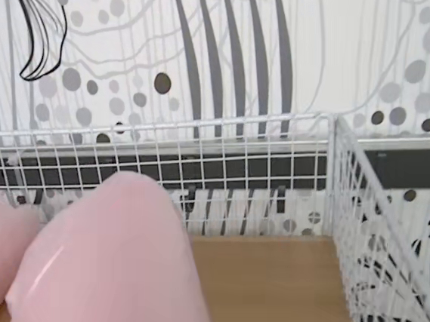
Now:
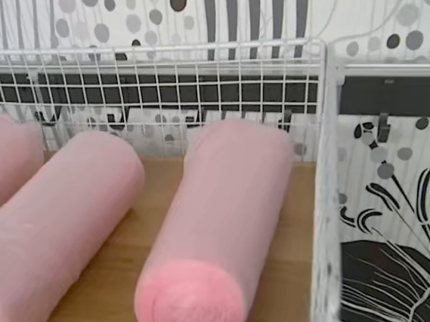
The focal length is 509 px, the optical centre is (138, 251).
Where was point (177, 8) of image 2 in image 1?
[162, 91]
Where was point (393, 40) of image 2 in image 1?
[377, 116]
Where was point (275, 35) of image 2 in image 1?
[261, 113]
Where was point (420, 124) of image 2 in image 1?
[408, 195]
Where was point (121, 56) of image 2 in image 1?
[103, 137]
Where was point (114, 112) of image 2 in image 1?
hidden
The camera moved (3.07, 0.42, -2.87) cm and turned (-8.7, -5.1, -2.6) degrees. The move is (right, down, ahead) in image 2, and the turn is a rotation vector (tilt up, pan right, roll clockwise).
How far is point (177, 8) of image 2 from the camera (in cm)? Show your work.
In image 1: (162, 91)
Lens distortion: small, but non-square pixels can throw off triangulation
Estimated depth ~ 42.9 cm
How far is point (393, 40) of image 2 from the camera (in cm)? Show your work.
In image 1: (377, 116)
Lens distortion: small, but non-square pixels can throw off triangulation
Estimated depth ~ 38.9 cm
